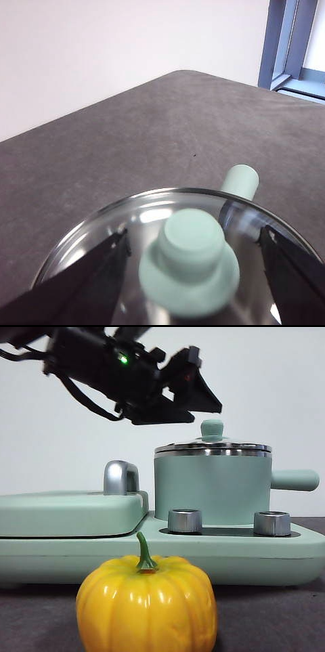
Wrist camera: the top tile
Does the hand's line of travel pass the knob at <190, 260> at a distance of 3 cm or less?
Yes
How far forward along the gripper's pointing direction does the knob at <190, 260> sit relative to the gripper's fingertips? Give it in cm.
1.0
